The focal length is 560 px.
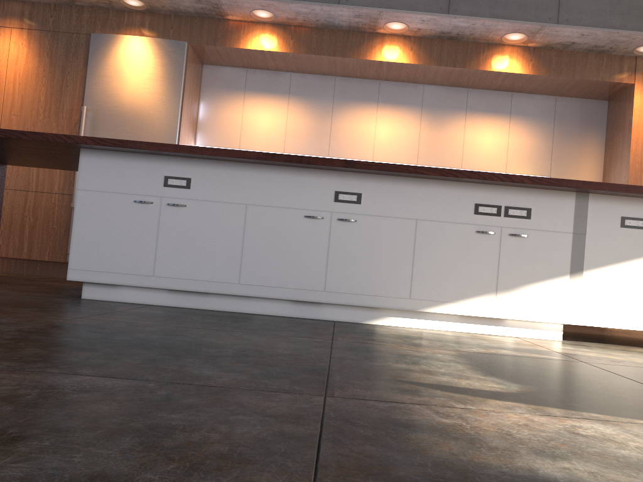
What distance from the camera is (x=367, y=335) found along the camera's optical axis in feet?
8.98

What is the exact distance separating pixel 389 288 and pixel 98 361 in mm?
2074

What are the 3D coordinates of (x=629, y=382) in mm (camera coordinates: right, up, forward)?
(1001, -455, 1956)

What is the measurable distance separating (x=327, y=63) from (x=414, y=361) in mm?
4432

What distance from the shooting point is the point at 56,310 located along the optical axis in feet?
8.64

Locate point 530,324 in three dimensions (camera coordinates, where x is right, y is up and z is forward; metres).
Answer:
(1.14, -0.44, 3.41)

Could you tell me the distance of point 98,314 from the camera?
2614 mm

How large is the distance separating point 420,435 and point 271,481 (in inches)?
14.9

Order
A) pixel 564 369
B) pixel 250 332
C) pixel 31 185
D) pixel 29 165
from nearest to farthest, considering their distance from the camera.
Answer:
pixel 564 369, pixel 250 332, pixel 29 165, pixel 31 185

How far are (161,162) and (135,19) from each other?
2.97 m

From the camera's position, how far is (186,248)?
3.35 metres

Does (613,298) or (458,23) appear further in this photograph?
(458,23)

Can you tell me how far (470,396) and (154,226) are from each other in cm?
246

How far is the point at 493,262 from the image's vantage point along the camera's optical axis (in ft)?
11.0

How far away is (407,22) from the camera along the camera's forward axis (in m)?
5.27

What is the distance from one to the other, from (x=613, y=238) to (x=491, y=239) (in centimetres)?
74

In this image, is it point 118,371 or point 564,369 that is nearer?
point 118,371

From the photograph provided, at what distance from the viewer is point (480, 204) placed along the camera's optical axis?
3371 millimetres

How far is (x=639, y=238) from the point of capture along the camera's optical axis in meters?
3.38

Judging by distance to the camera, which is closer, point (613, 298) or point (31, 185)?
point (613, 298)

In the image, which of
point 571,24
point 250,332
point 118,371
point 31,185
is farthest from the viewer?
point 31,185

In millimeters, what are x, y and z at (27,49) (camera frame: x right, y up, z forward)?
(-3156, 2018, 5517)

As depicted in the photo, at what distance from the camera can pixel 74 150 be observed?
3489mm
